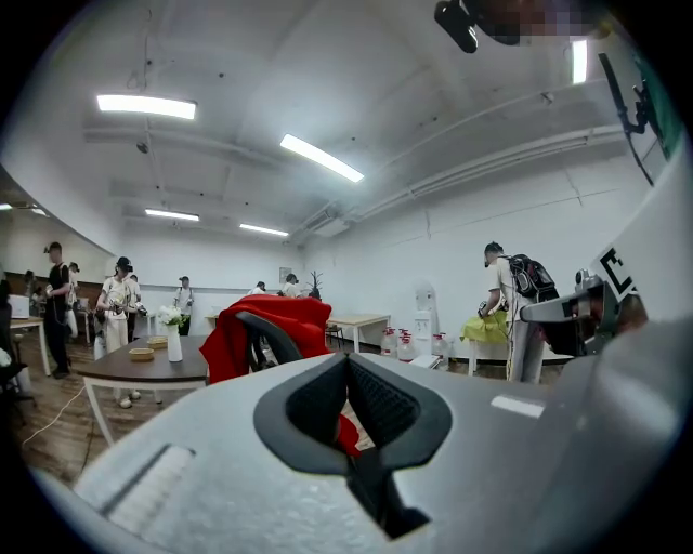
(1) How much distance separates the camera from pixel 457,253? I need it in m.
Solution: 2.39 meters
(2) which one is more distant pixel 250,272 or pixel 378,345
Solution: pixel 250,272
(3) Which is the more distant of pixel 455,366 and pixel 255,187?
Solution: pixel 255,187
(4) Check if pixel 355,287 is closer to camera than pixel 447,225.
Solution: no
